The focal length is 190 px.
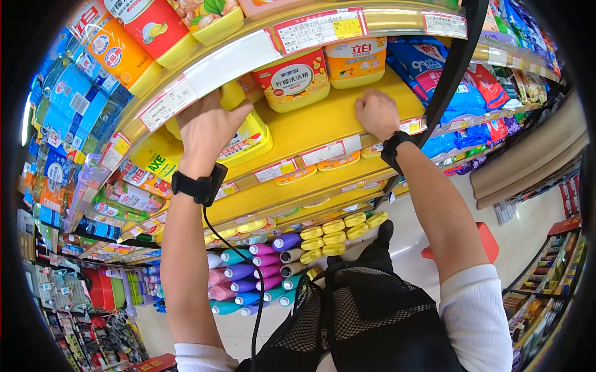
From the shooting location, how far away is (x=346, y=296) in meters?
0.31

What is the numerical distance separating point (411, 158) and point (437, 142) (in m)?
0.47

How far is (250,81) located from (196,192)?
1.069 feet

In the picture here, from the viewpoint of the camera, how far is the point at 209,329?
0.689 feet

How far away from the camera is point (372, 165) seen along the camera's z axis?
0.71 metres

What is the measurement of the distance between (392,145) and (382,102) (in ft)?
0.34

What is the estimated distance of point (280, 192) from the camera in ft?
2.17

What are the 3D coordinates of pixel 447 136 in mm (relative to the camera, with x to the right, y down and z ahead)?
(559, -215, 563)

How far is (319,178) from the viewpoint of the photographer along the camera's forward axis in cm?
65.5

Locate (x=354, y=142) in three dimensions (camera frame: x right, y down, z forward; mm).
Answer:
(105, -103, 377)

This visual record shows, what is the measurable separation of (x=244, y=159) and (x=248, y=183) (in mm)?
59

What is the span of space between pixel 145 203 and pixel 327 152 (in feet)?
1.62

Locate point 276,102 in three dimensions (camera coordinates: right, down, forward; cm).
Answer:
(-6.0, -19.6, 37.9)

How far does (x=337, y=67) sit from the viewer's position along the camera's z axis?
33.9 centimetres

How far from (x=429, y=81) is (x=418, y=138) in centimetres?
15.5

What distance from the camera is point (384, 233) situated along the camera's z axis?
4.196ft

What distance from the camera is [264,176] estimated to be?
408 mm

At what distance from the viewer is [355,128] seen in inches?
14.47
